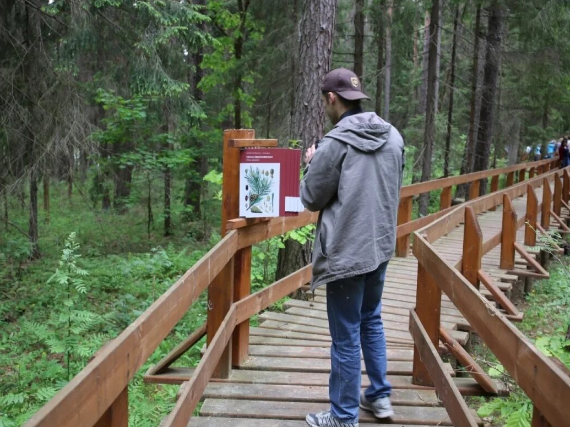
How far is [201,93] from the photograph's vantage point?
17.5 m

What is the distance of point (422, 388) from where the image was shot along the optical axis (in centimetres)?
398

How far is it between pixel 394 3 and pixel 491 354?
12.9 m

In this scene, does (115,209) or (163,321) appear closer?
(163,321)

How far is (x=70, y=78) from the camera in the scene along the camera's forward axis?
1033 centimetres

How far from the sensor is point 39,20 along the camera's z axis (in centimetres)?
1031

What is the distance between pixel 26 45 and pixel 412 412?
9517mm

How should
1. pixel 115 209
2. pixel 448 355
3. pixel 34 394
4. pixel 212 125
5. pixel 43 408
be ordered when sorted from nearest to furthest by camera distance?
pixel 43 408, pixel 34 394, pixel 448 355, pixel 212 125, pixel 115 209

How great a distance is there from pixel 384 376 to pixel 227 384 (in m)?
1.18

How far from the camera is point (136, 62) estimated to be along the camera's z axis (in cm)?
980

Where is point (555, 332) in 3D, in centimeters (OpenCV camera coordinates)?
(359, 157, 750)

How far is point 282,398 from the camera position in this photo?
3.83 meters

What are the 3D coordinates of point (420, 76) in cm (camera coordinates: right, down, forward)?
(728, -736, 3038)

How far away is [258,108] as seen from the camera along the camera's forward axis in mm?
18167

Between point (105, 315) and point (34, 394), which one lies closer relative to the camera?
point (34, 394)

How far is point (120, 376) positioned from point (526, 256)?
695cm

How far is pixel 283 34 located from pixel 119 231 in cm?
781

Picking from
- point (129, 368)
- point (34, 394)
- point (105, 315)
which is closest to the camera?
point (129, 368)

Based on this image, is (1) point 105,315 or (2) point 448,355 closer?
(2) point 448,355

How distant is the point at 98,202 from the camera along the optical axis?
23915 mm

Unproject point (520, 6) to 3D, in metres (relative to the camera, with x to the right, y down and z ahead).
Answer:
(6.60, -5.80, 15.83)

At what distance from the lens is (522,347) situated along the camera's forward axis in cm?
207

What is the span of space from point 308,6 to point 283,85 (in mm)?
8676
